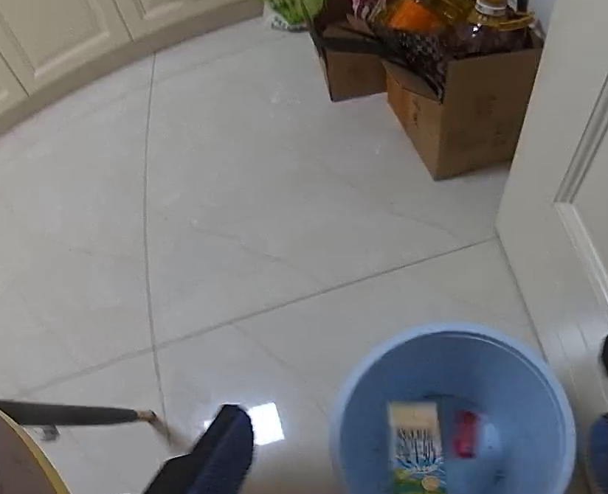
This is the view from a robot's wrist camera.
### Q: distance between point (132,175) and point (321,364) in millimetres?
668

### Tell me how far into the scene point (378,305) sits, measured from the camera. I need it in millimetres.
808

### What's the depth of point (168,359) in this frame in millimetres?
843

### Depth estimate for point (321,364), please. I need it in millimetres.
779

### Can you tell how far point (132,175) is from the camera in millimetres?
1097

